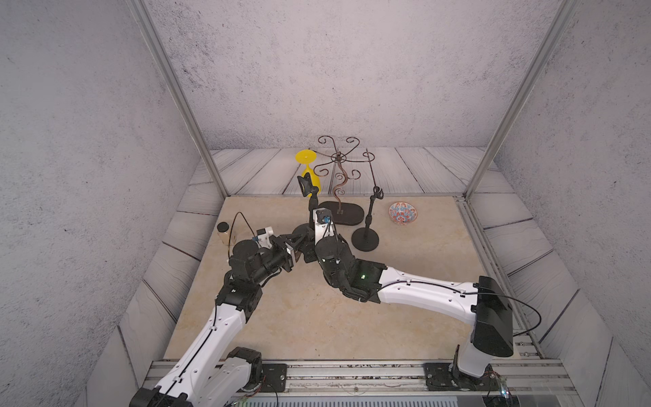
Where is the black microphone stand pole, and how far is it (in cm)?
(376, 191), 92.4 cm
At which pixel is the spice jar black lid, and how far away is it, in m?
(223, 226), 1.001 m
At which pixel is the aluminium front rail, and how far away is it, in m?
(304, 378), 0.757 m
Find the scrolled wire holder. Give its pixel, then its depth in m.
(339, 158), 0.920 m
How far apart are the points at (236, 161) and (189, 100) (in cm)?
28.8
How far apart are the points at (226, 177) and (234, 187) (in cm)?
7.2
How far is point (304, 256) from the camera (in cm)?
63.8
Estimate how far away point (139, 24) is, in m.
0.729
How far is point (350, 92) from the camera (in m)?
0.915
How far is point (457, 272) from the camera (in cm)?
100.9
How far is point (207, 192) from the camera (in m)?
1.122
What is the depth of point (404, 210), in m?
1.141
